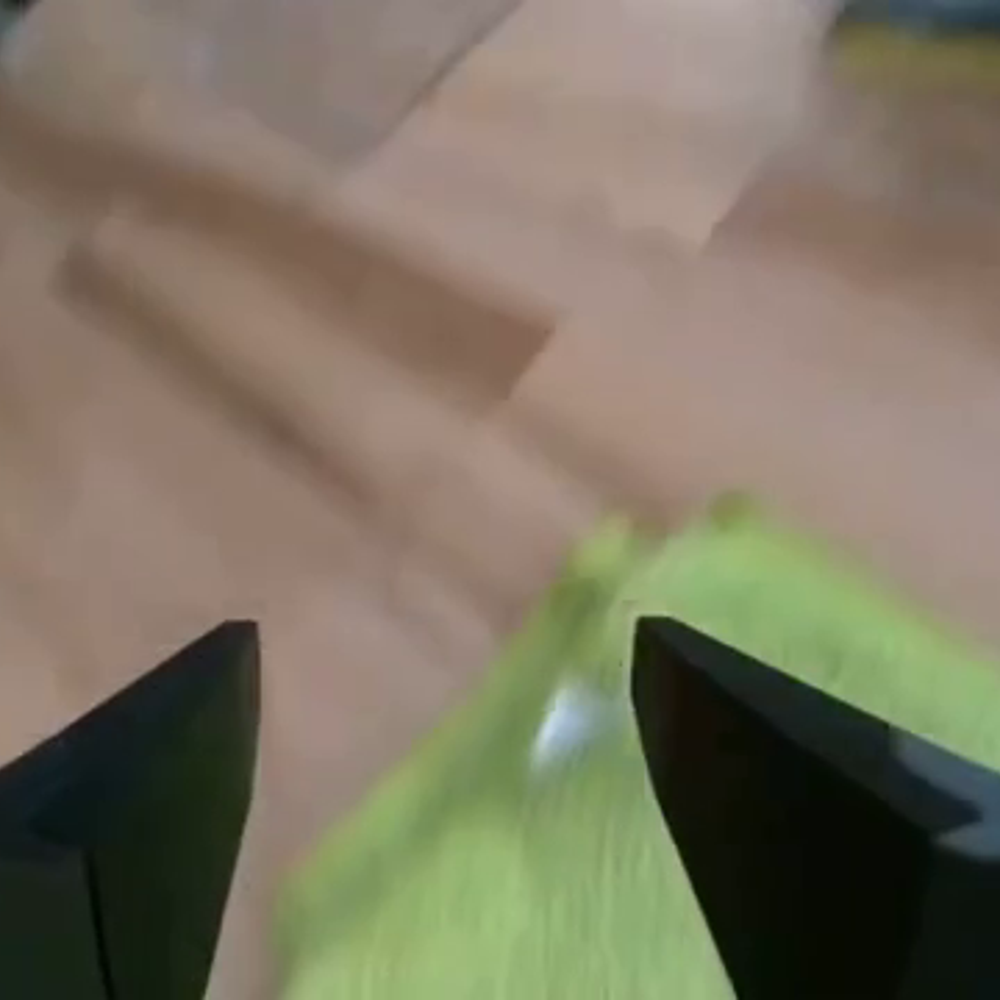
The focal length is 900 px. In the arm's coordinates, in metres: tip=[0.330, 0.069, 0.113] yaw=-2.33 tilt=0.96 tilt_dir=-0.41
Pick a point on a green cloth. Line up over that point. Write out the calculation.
Green cloth: pixel (809, 631)
Where the gripper would land: (653, 823)
Offset right in the image: about 0.042 m
Offset up in the image: about 0.040 m
Image right, in the arm's axes = (cos(yaw), sin(yaw)) = (cos(-2.33), sin(-2.33)) = (-0.688, -0.725)
Image up, in the arm's axes = (-sin(yaw), cos(yaw)) = (0.725, -0.688)
Move = offset right * image right + offset up * image up = 0.042 * (-0.688, -0.725) + 0.040 * (0.725, -0.688) = (0.000, -0.058) m
Target = tip + move = (0.330, 0.069) + (0.000, -0.058) = (0.330, 0.011) m
Length of the move = sqrt(0.000^2 + (-0.058)^2) = 0.058 m
Lined up to begin with (within 0.02 m)? 0.058 >= 0.02, so no
